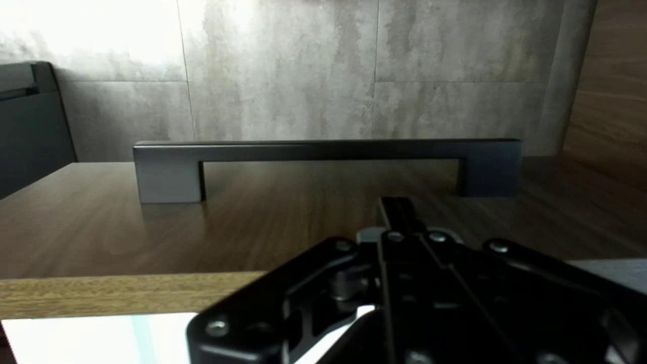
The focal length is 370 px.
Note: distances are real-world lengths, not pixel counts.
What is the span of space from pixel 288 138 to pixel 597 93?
2.529 feet

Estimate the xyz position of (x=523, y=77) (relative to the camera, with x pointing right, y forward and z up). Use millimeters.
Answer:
(551, 1030, 295)

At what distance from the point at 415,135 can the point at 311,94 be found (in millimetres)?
325

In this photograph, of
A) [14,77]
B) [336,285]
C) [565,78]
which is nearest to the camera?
[336,285]

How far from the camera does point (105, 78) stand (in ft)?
3.27

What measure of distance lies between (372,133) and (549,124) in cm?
51.1

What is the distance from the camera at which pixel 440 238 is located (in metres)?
0.13

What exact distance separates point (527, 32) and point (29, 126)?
1276 millimetres

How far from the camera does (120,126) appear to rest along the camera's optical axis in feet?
3.42

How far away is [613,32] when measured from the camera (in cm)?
81.5

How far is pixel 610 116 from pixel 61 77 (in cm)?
134.1

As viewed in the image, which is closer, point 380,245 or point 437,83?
point 380,245

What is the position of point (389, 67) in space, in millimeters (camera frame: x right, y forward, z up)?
(177, 1016, 316)

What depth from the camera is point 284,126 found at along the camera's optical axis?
106.9 centimetres

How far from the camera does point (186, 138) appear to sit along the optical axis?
106.8 cm

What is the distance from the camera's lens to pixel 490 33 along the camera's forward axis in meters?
0.99

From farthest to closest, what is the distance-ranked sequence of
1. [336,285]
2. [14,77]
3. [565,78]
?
1. [565,78]
2. [14,77]
3. [336,285]

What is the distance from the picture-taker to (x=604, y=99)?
0.83 m

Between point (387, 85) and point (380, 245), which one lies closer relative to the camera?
point (380, 245)

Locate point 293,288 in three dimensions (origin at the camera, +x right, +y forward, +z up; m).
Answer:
(-0.008, 0.099, -0.028)

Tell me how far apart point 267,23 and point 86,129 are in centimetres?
58.6

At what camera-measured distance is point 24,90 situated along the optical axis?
2.848 ft
